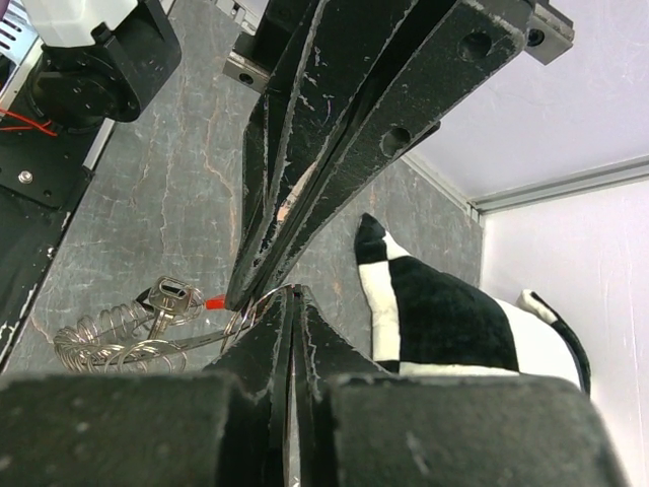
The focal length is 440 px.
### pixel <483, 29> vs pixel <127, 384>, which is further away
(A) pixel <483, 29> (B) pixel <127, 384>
A

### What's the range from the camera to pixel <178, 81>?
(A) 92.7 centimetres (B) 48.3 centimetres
B

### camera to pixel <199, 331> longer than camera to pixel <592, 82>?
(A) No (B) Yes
A

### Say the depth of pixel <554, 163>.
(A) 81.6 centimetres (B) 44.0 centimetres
A

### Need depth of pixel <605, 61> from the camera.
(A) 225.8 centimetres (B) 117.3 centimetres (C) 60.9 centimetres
C

